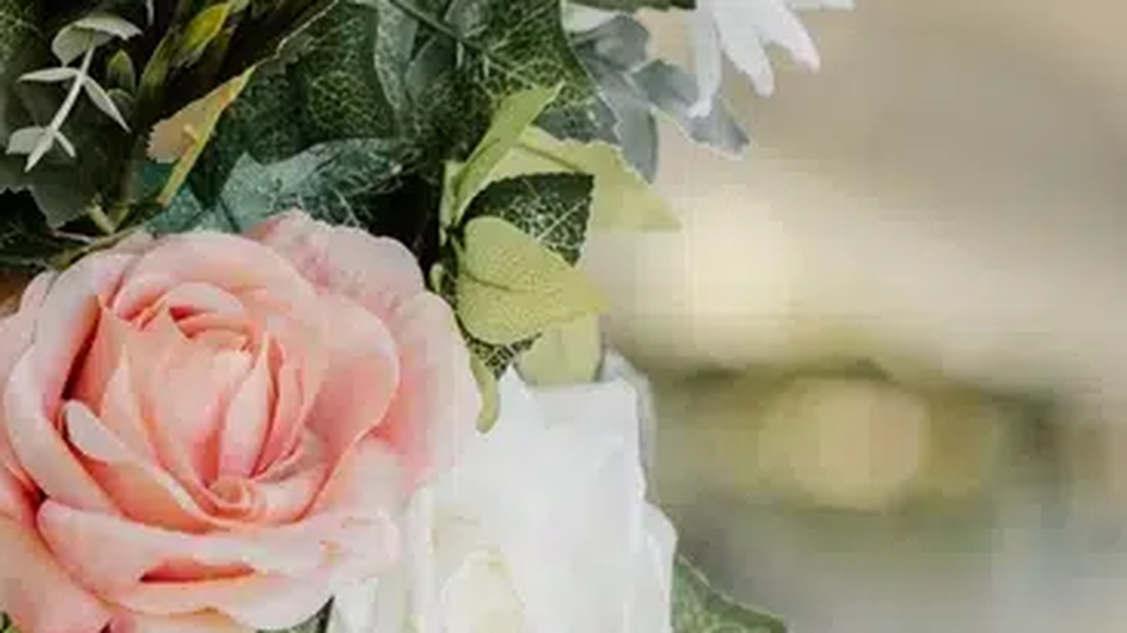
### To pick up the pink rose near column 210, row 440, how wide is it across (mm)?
Looks like 90 millimetres.

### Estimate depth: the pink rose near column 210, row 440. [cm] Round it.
Looks like 71 centimetres.

